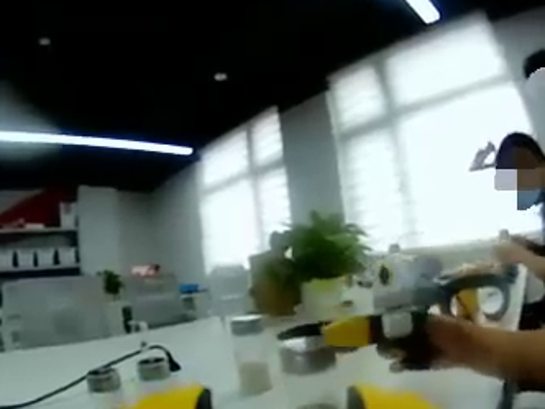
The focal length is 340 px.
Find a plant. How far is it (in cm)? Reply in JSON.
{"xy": [329, 248], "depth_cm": 116.4}
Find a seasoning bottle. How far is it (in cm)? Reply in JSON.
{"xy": [248, 327], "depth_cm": 51.5}
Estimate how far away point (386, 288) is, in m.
0.381
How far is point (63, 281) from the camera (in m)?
1.373
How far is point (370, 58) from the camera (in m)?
2.766
